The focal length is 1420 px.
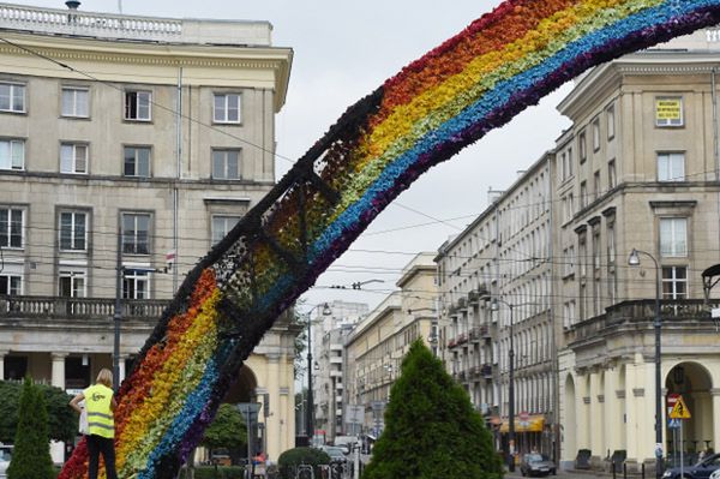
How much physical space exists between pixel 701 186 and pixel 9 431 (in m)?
36.1

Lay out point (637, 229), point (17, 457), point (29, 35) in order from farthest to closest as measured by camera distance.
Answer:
point (637, 229)
point (29, 35)
point (17, 457)

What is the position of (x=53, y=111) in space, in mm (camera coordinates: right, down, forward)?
(-12967, -5430, 60250)

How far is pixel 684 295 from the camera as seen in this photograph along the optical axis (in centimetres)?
6969

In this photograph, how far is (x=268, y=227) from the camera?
49.1 ft

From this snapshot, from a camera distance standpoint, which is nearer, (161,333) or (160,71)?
(161,333)

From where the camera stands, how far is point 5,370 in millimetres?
59312

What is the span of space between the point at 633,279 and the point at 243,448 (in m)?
23.4

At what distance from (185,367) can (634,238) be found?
56.8m

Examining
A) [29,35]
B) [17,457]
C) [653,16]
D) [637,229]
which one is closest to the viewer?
[653,16]

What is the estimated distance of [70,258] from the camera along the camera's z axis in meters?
60.2

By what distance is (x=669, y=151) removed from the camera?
229 feet

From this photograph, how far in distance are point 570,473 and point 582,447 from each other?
222 cm

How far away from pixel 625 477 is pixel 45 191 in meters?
27.4

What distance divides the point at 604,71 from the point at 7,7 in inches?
1136

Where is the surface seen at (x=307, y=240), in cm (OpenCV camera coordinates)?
(-53, 1, 1459)

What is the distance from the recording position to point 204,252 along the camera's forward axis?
61.5m

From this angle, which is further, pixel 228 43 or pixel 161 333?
pixel 228 43

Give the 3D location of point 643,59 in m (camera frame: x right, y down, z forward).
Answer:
(13.62, -8.64, 68.38)

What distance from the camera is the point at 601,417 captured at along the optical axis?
244 ft

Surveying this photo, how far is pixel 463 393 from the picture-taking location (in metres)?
19.1

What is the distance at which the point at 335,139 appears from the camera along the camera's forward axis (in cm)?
1455

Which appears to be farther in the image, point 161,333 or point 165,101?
point 165,101
